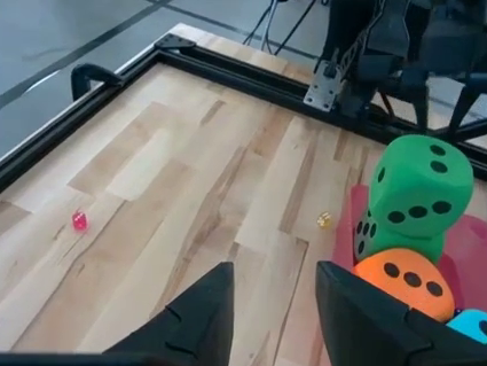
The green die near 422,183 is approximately 8.9 cm in width.
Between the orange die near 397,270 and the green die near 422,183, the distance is 8.9 cm.
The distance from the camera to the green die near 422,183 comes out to 33.7 cm.
